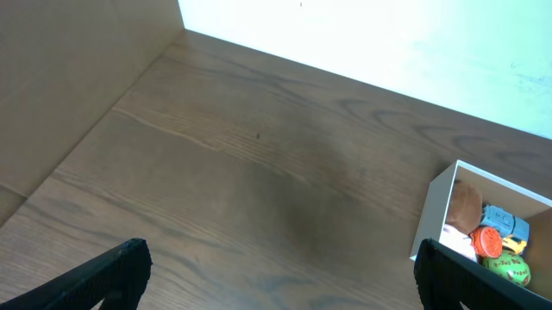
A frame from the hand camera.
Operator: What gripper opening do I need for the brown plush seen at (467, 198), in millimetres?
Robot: 54
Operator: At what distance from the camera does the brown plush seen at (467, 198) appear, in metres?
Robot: 0.503
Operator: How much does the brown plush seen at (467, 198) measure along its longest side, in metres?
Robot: 0.088
